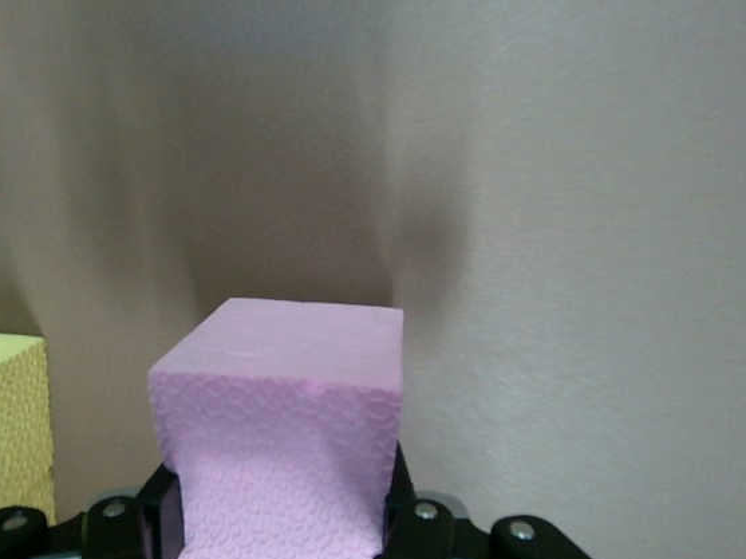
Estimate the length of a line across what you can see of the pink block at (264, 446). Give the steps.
Real size ≈ 5.6 cm
Edges: (159, 440), (392, 455)
Apparent size = √((392 - 159)² + (455 - 440)²) = 233 px
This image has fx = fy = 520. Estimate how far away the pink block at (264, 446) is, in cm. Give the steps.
Depth = focal length × real size / apparent size = 520 × 5.6 / 233 = 12.5 cm
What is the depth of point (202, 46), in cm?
17.7
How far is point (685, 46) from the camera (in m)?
0.16
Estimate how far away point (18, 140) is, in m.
0.20
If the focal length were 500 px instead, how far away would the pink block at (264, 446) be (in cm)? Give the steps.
Depth = focal length × real size / apparent size = 500 × 5.6 / 233 = 12.0 cm
